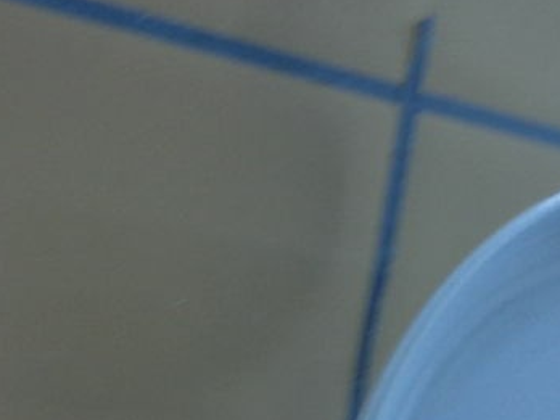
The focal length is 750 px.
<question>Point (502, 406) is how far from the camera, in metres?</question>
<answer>0.197 m</answer>
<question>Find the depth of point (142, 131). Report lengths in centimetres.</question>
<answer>32.0 cm</answer>
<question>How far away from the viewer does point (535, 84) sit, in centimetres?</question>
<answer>39.4 cm</answer>
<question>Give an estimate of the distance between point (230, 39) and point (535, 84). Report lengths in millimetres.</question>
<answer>166 mm</answer>
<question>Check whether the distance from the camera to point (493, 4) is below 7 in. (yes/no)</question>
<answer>No</answer>
